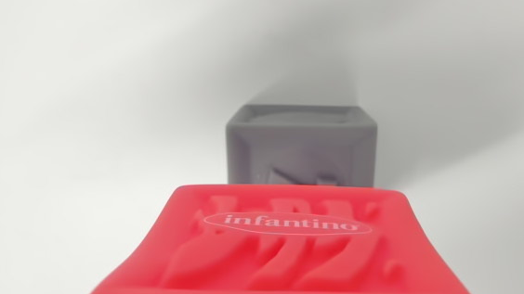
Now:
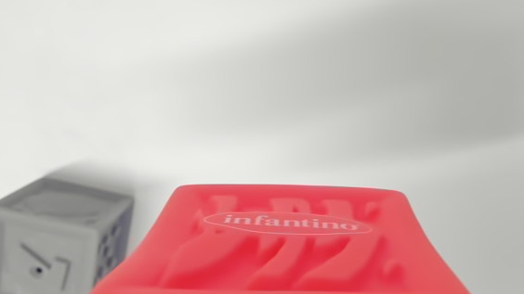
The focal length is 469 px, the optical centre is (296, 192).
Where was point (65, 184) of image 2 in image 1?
[273, 107]
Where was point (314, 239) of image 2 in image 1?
moved
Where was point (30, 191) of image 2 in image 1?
[247, 115]
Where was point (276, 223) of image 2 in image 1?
moved
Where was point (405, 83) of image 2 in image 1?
out of view
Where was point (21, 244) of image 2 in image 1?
[274, 168]
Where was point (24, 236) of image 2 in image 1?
[277, 156]
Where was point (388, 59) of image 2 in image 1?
out of view
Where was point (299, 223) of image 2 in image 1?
moved
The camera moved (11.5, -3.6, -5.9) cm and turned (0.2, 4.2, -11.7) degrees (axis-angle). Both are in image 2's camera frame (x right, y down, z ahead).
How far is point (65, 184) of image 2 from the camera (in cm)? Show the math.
In image 1: (273, 107)
Lens distortion: small
Without the rotation = (273, 107) rotated by (-0.2, -4.2, 11.7) degrees = (256, 102)
Shift in x = 256 − 65 = 191 px
Pixels from centre = 256 − 296 = -40 px
Depth = (focal length × move right − pixels from centre × move ahead) ÷ shift = (469 × 11.5 − (-40) × (-5.9)) ÷ 191 = (5393.5 − 236) ÷ 191 = 5157.5 ÷ 191 = 27.0 cm
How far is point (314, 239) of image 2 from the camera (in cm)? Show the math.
In image 1: it moved, so can't triangulate
Depth by eye ≈ 8.7 cm
